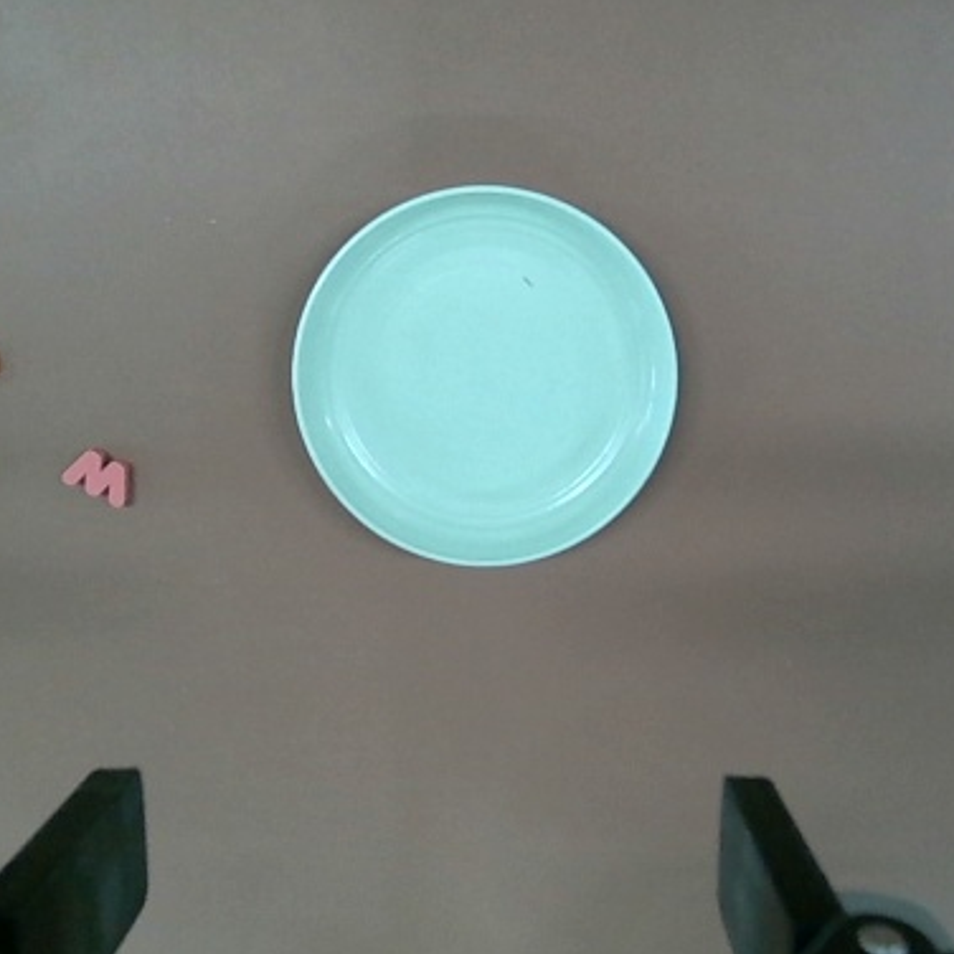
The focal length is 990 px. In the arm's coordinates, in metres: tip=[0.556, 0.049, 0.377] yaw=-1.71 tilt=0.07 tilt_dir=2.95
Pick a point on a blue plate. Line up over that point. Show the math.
Blue plate: at (485, 374)
Spot straight below the gripper: (481, 423)
Gap right in the image ≈ 0.003 m
Gap up in the image ≈ 0.027 m
Image right, in the arm's axes = (cos(yaw), sin(yaw)) = (cos(-1.71), sin(-1.71)) = (-0.139, -0.990)
Image up, in the arm's axes = (-sin(yaw), cos(yaw)) = (0.990, -0.139)
Move = gap right * image right + gap up * image up = 0.003 * (-0.139, -0.990) + 0.027 * (0.990, -0.139) = (0.026, -0.007) m
New position = tip + move = (0.556, 0.049) + (0.026, -0.007) = (0.582, 0.042) m
Length of the move = sqrt(0.026^2 + (-0.007)^2) = 0.027 m
Lined up to begin with (within 0.02 m)? 0.027 >= 0.02, so no
